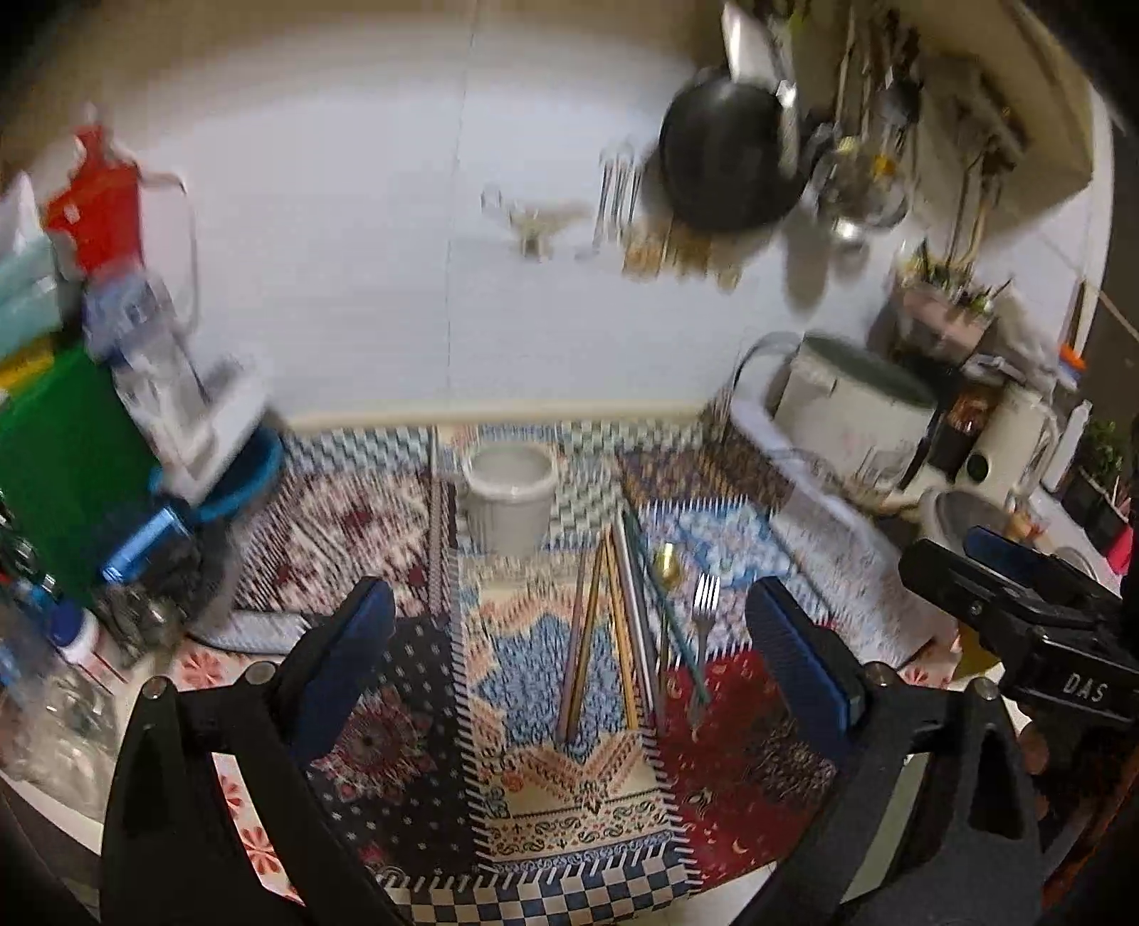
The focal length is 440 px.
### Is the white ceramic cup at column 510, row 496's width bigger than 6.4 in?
no

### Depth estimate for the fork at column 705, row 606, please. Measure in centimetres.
The depth is 41.0 cm.

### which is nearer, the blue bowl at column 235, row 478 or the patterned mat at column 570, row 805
The patterned mat.

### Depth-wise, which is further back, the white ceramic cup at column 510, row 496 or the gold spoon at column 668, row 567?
The gold spoon.

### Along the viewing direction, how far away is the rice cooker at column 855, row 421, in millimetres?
I'd say 496 mm.

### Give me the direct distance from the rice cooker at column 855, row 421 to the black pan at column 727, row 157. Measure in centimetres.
Around 37.1 cm.

